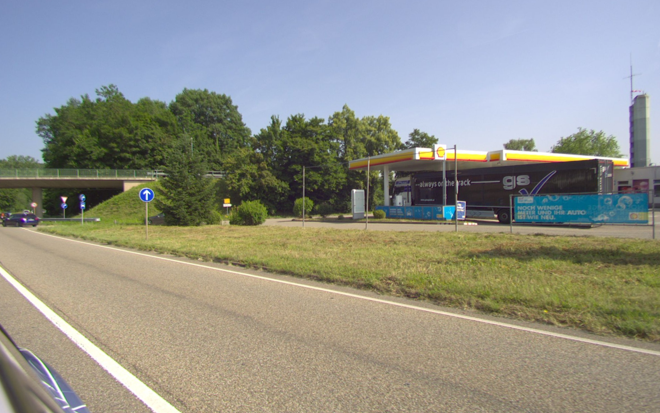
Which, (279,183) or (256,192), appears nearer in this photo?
(279,183)

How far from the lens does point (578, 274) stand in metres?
6.45

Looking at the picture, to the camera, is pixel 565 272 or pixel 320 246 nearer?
pixel 565 272

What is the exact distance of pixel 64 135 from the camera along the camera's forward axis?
64.3 m

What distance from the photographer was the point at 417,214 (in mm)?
27083

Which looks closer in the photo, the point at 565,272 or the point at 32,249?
the point at 565,272

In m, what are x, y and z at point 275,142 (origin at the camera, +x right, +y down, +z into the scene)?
(-7.47, -8.55, 47.45)

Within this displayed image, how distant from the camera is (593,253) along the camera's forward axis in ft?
28.3

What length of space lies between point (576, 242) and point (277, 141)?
40994 millimetres

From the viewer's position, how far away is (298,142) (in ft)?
151

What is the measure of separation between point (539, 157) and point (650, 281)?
29.7m

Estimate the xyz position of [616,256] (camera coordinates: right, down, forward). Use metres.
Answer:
(6.61, 1.13, 8.09)

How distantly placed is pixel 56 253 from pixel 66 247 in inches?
126

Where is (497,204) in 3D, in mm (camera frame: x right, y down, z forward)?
(11886, -108, 24829)

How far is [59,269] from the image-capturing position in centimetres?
916

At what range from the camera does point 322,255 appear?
9.73 m

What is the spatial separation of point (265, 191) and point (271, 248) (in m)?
36.4

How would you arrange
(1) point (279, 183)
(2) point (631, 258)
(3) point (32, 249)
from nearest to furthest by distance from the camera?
1. (2) point (631, 258)
2. (3) point (32, 249)
3. (1) point (279, 183)

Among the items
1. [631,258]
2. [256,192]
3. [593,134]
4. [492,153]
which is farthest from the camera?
[593,134]

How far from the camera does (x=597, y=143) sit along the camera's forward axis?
67516 mm

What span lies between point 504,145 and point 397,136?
40.6m

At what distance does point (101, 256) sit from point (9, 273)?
3536 millimetres

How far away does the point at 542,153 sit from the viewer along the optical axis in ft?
106
